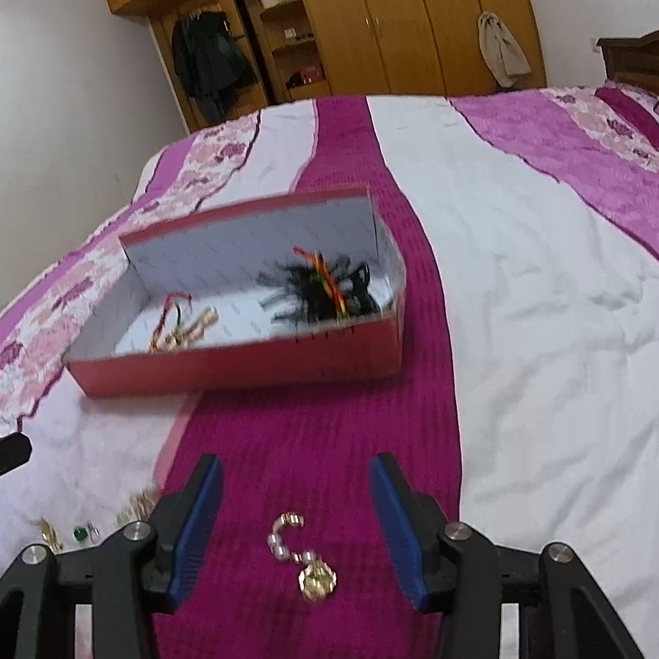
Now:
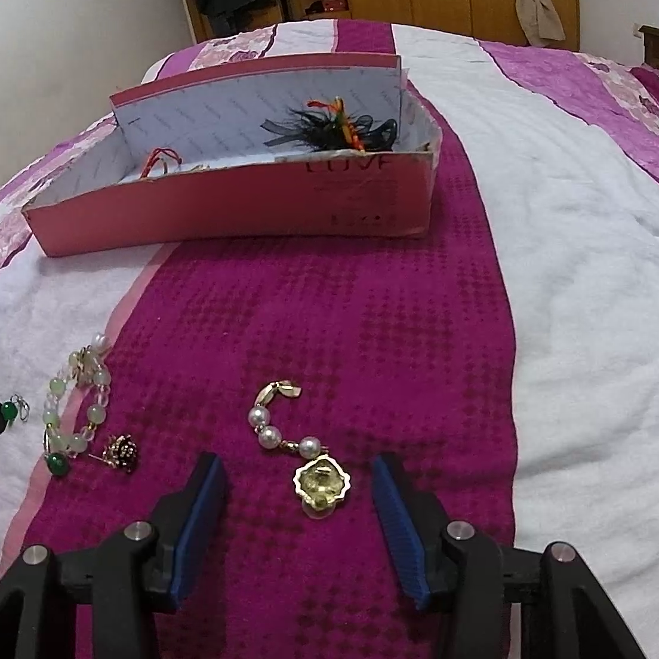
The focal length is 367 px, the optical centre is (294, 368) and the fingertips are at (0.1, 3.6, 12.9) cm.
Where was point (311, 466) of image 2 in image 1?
[310, 568]
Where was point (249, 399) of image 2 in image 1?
[268, 528]
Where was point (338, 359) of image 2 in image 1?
[329, 494]
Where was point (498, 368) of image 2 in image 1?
[448, 492]
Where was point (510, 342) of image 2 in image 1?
[457, 470]
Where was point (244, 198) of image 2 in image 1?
[249, 364]
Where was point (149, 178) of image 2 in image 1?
[172, 346]
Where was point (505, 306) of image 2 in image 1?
[456, 439]
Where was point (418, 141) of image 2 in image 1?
[389, 285]
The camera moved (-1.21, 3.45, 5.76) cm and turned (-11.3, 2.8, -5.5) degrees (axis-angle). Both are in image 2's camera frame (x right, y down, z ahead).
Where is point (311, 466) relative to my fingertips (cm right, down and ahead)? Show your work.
Match in image 1: (310, 568)
Lens distortion: large, but it has little effect on this depth
Without the rotation = (310, 568) rotated by (11.3, -2.8, 5.5) degrees = (277, 482)
Shift in x = 277 - 311 = -34 px
Pixels from centre = 277 - 294 = -17 px
Depth = (focal length * move right - pixels from centre * move ahead) / shift = (367 * (-1.21) - (-17) * 5.76) / (-34) = (-444.07 - (-97.92)) / (-34) = -346.15 / (-34) = 10.2 cm
Right of the camera = (x - centre x) * depth / focal length = (311 - 294) * 10.2 / 367 = 0.5 cm
Down from the camera = (y - centre y) * depth / focal length = (466 - 368) * 10.2 / 367 = 2.7 cm
From the fingertips = (right, down, depth) - fingertips = (0.5, 2.7, 10.2) - (0.1, 3.6, 12.9) = (0.4, -0.9, -2.7) cm
Would the fingertips close on that exact spot? maybe
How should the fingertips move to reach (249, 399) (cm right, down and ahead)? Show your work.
Match in image 1: (268, 528)
Lens distortion: too large to triangulate
Estimated depth ~ 13.0 cm
Right of the camera = (x - centre x) * depth / focal length = (249 - 294) * 13.0 / 367 = -1.6 cm
Down from the camera = (y - centre y) * depth / focal length = (399 - 368) * 13.0 / 367 = 1.1 cm
From the fingertips = (right, down, depth) - fingertips = (-1.6, 1.1, 13.0) - (0.1, 3.6, 12.9) = (-1.7, -2.5, 0.1) cm
Would the fingertips close on that exact spot? no
